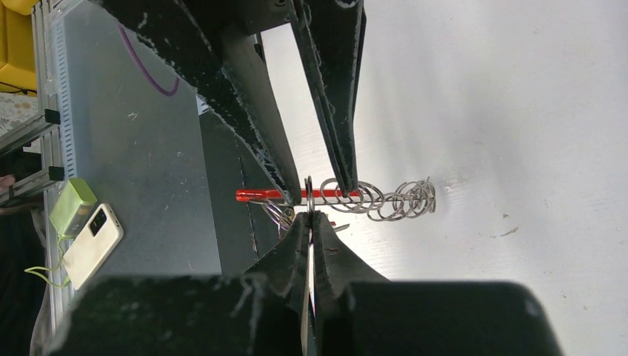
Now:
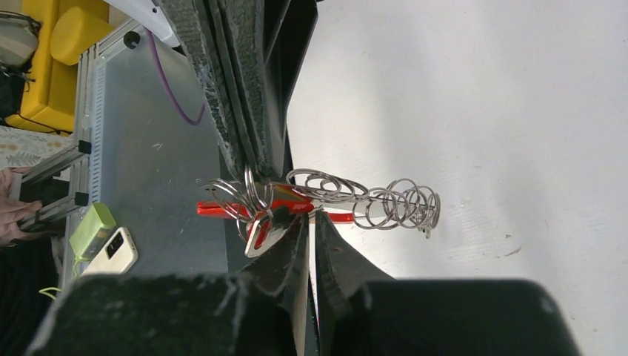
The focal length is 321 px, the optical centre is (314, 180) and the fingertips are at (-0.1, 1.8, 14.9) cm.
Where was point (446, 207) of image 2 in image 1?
[443, 185]
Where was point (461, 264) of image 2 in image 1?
[456, 244]
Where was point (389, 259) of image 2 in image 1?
[383, 238]
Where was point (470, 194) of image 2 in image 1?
[469, 172]
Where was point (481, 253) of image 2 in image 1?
[477, 233]
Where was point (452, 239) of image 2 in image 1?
[449, 218]
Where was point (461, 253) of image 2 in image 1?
[456, 233]
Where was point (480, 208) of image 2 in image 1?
[478, 186]
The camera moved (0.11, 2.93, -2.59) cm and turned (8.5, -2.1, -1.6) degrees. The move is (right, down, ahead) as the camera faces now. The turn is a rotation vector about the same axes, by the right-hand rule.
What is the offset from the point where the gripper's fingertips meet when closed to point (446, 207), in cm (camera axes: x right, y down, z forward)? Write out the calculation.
Same point in image 1: (443, 185)
Lens distortion: small
Corrected for the turn = (443, 185) rotated by (-8.5, 2.1, 1.6) degrees = (458, 237)
Parallax in y = 237 - 207 = 30 px
Pixels from centre = 237 - 180 = 57 px
Depth = (focal length * move down - pixels from centre * move ahead) / parallax = (321 * 2.93 - 57 * (-2.59)) / 30 = (940.53 - (-147.63)) / 30 = 1088.16 / 30 = 36.3 cm
Right of the camera ≈ 15.1 cm
Down from the camera ≈ 3.0 cm
Offset = (right, down, depth) - fingertips = (15.1, 3.0, 36.3) - (-0.1, 1.8, 14.9) = (15.2, 1.2, 21.4) cm
Between the fingers? no
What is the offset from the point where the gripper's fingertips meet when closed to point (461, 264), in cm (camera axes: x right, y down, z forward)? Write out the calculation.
Same point in image 1: (456, 244)
Lens distortion: small
Corrected for the turn = (456, 244) rotated by (-8.5, 2.1, 1.6) degrees = (474, 301)
Parallax in y = 301 - 264 = 37 px
Pixels from centre = 301 - 180 = 121 px
Depth = (focal length * move down - pixels from centre * move ahead) / parallax = (321 * 2.93 - 121 * (-2.59)) / 37 = (940.53 - (-313.39)) / 37 = 1253.92 / 37 = 33.9 cm
Right of the camera = (x - centre x) * depth / focal length = (461 - 314) * 33.9 / 321 = 15.5 cm
Down from the camera = (y - centre y) * depth / focal length = (264 - 180) * 33.9 / 321 = 8.9 cm
Offset = (right, down, depth) - fingertips = (15.5, 8.9, 33.9) - (-0.1, 1.8, 14.9) = (15.6, 7.1, 19.0) cm
Between the fingers? no
